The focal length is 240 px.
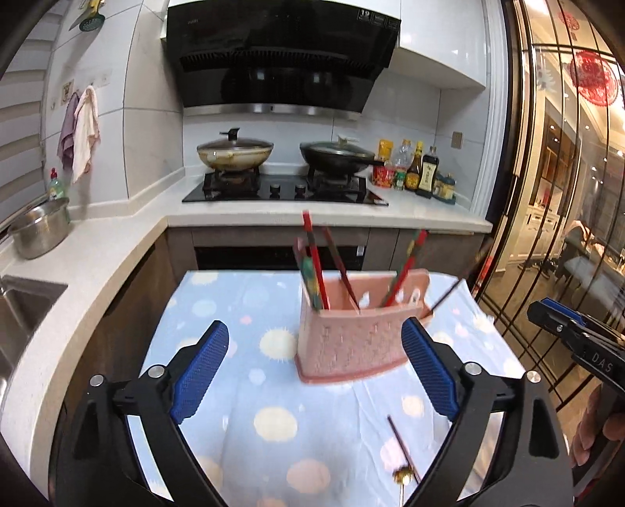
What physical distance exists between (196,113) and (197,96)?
9.9 centimetres

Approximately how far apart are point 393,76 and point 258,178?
3.114ft

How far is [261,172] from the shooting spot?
1.17 meters

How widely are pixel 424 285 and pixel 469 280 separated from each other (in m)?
0.97

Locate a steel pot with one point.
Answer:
(39,233)

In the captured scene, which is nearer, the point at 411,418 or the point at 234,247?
the point at 411,418

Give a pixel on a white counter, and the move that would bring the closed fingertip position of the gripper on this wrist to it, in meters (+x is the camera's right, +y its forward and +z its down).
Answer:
(116,249), offset (-0.468, 0.304, -0.044)

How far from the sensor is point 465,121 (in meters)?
0.93

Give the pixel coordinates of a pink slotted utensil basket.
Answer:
[351, 335]

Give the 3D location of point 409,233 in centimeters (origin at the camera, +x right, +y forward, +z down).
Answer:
(35.8, 83.6, -7.3)

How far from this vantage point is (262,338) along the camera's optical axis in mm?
365

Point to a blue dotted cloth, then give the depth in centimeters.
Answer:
(242, 370), 30.7 centimeters

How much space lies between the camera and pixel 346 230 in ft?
2.57

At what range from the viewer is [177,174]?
3.243 feet

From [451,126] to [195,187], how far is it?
1.35 metres

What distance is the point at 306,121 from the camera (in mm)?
1089

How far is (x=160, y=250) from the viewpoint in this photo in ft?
2.04

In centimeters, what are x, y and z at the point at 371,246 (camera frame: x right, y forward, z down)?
(20.9, 83.9, -2.4)

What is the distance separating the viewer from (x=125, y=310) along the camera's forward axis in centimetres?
40.6

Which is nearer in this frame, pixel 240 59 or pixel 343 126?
pixel 240 59
